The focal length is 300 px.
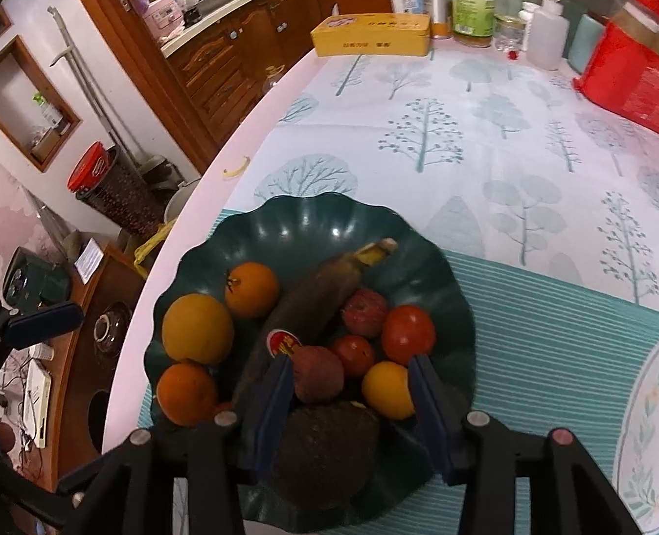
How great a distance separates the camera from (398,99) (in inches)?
12.14

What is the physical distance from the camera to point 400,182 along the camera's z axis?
0.826 feet

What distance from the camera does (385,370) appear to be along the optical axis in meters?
0.16

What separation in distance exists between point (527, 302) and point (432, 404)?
153 mm

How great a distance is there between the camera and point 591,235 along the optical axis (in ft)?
0.62

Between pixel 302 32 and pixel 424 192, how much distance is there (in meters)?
1.94

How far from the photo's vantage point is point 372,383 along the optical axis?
0.16m

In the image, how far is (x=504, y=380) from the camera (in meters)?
0.17

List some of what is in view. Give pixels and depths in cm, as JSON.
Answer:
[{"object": "dark green scalloped plate", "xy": [301, 221], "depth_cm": 23.1}, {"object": "dull red fruit", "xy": [318, 373], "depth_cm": 15.2}, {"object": "teal striped mat", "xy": [570, 319], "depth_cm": 16.8}, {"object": "dark avocado", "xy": [325, 446], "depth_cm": 12.8}, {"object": "brown banana", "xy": [310, 299], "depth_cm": 17.4}]

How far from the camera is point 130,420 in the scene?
209 mm

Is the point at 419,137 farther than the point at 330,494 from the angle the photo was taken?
Yes

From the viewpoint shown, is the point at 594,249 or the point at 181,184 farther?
the point at 181,184

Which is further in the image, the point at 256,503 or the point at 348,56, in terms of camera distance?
the point at 348,56

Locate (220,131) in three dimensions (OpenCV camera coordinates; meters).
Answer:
(-0.491, -0.605, 1.174)

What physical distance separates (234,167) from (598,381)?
1.309 feet

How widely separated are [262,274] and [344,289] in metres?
0.06

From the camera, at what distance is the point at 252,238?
236 mm

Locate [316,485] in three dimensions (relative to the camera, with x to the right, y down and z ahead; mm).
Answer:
(-8, 106, 118)
